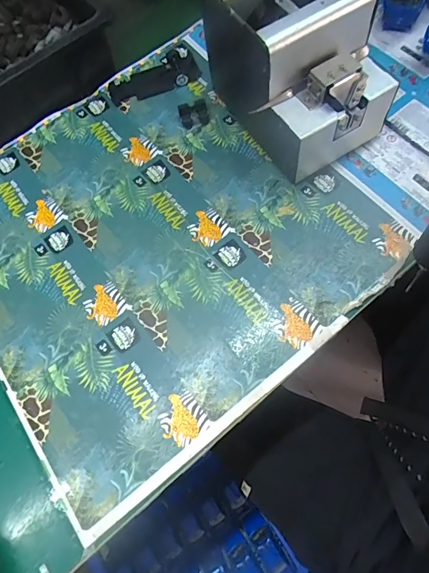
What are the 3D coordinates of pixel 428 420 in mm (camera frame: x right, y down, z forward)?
(270, 169, 495)

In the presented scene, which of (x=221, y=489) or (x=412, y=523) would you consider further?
(x=221, y=489)

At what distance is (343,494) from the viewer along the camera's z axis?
1.541ft

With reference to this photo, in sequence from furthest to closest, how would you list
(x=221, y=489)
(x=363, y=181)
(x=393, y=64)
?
(x=221, y=489) → (x=393, y=64) → (x=363, y=181)

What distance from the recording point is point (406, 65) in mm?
484

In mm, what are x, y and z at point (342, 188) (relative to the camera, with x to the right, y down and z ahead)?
(147, -113, 433)

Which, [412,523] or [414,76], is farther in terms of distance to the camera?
[414,76]

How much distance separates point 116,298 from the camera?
420 mm

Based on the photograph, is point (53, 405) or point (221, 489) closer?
point (53, 405)

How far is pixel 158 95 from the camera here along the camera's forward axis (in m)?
0.520

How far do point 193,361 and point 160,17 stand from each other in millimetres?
826

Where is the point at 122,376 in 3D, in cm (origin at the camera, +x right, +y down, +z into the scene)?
(-9.1, 8.9, 39.1)

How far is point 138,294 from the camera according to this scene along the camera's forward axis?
0.418m

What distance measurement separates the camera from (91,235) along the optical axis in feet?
1.478

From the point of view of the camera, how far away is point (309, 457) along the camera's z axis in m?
0.506

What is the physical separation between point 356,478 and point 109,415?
310 millimetres

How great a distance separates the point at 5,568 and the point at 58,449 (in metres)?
0.095

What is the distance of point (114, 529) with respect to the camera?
35.0 centimetres

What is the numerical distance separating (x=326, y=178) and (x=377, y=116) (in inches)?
3.22

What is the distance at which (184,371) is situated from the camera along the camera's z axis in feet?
1.267

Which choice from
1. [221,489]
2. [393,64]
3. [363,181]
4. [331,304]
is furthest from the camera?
[221,489]

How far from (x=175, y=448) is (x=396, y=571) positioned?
0.853ft

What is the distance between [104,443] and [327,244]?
299 millimetres
